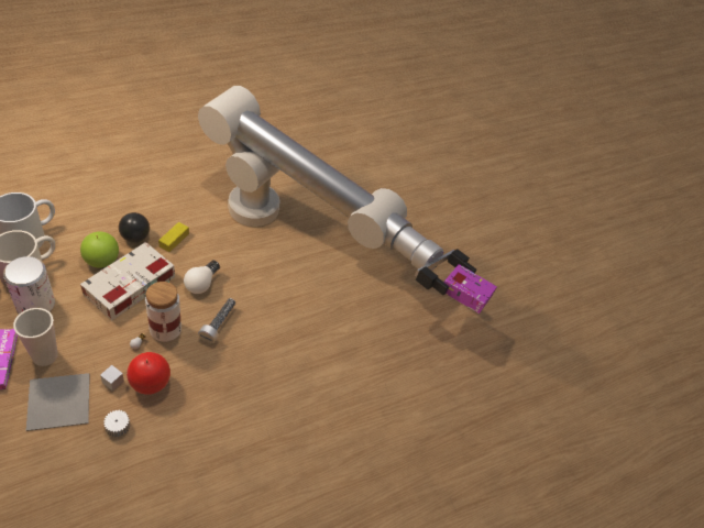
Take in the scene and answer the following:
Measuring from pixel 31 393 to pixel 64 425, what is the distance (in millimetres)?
95

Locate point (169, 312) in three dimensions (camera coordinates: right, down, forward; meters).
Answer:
(-0.346, 0.093, 1.332)

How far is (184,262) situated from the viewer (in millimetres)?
1540

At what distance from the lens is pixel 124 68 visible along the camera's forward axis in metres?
1.954

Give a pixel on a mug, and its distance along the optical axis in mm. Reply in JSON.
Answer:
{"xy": [20, 209], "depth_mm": 1506}

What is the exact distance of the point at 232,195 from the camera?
1644 mm

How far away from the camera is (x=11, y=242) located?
1438 mm

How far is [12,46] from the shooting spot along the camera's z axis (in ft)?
6.391

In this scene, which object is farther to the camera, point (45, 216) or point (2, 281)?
point (45, 216)

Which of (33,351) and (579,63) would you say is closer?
(33,351)

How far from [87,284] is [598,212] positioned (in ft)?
4.154

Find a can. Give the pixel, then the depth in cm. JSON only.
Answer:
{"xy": [29, 284], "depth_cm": 131.8}

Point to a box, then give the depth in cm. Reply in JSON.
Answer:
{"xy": [127, 281], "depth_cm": 143.7}

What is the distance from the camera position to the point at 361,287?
1.563 meters

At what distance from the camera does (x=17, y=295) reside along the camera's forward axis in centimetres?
133.5

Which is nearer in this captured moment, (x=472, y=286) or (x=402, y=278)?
(x=472, y=286)

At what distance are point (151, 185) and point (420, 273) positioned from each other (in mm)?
710

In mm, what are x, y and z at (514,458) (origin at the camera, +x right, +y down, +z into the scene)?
(311, 372, 1343)

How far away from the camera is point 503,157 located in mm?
1930

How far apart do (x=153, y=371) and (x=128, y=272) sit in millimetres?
269
